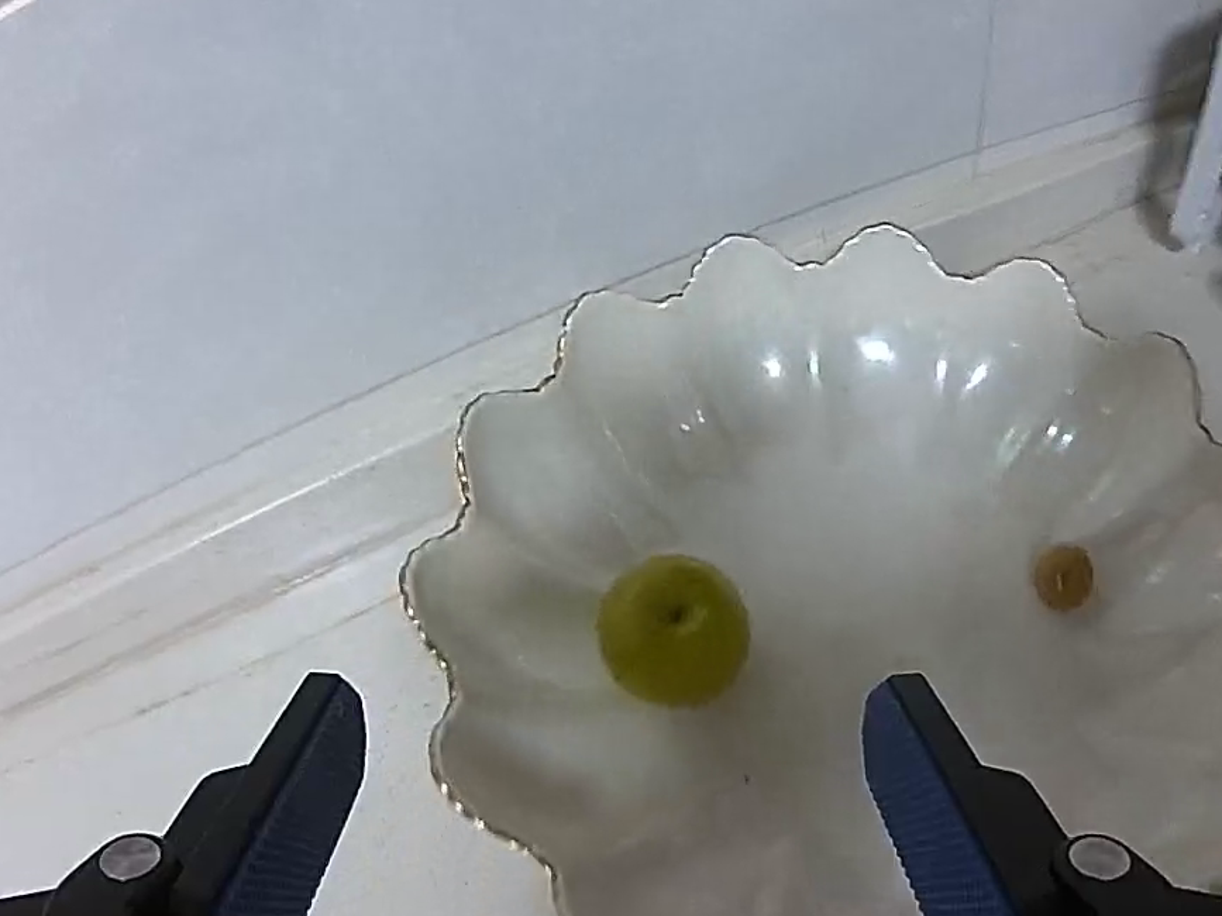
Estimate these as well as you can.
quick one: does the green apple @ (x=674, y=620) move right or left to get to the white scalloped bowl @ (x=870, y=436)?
right
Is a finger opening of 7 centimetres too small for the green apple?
no
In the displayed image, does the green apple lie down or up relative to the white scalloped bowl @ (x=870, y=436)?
down
